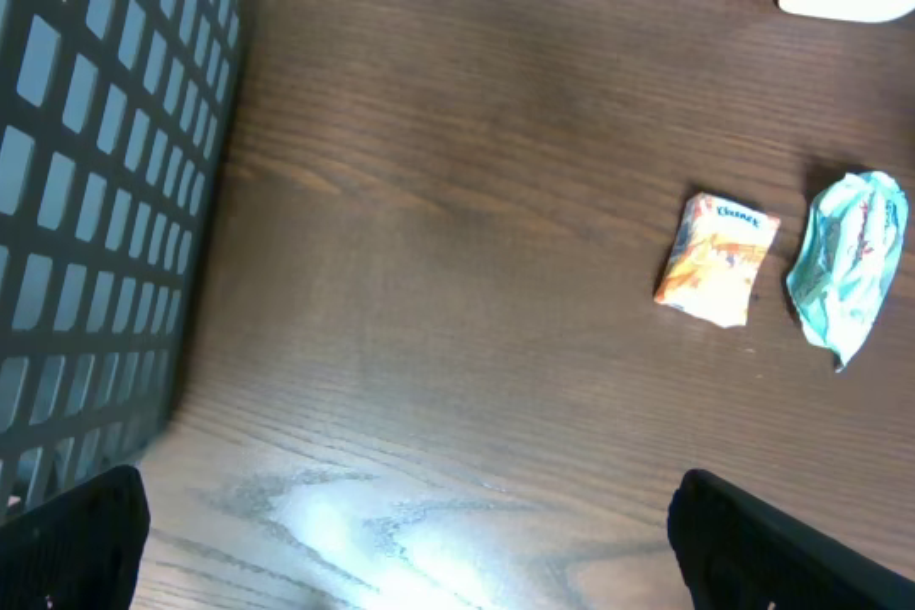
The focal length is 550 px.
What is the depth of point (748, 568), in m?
0.076
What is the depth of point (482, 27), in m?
0.389
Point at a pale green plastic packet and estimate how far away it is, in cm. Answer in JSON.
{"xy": [846, 268], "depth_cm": 33.0}
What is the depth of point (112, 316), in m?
0.251
